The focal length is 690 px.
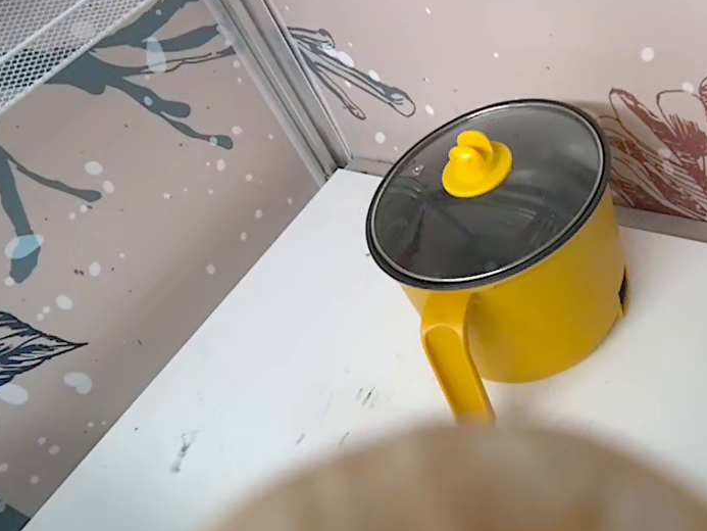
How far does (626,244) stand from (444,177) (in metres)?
0.177

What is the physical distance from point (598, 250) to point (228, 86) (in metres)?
0.477

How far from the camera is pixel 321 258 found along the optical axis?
703mm

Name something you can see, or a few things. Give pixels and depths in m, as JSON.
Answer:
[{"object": "yellow pot", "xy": [524, 312], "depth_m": 0.426}]

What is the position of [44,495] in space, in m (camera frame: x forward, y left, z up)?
(0.734, 0.288, -0.209)

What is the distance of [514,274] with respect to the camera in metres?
0.398

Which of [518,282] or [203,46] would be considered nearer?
[518,282]

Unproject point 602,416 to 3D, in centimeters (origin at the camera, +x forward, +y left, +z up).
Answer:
(44.1, -17.0, -9.6)

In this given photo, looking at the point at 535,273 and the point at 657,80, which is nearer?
the point at 535,273

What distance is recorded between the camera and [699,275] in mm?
473

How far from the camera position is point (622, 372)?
454 mm

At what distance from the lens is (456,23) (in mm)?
587

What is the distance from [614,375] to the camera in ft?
1.496

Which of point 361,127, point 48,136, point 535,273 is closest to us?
point 535,273

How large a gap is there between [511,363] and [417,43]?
305 mm

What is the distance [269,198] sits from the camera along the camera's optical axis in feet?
2.722

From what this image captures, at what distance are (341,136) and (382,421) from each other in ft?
1.277

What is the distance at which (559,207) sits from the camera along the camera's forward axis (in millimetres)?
413
